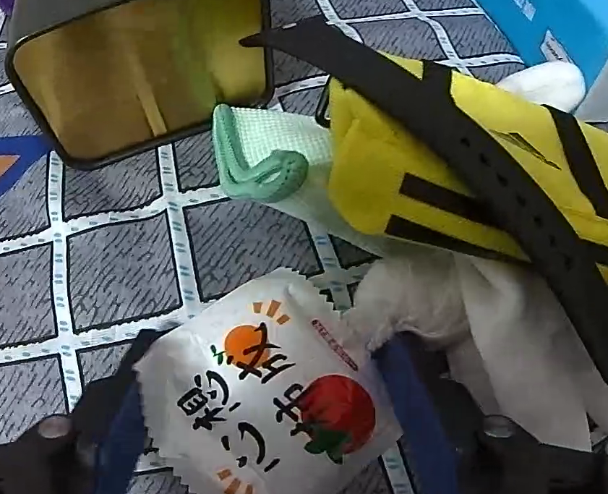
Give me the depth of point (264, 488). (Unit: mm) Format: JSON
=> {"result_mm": 97}
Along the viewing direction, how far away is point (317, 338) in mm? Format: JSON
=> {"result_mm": 109}
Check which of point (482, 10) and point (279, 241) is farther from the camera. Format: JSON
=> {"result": "point (482, 10)"}
